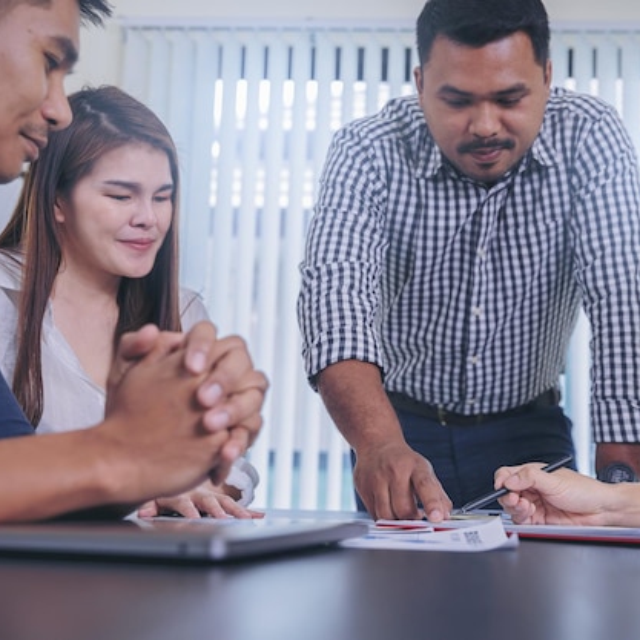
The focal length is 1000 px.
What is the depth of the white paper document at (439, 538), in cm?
78.0
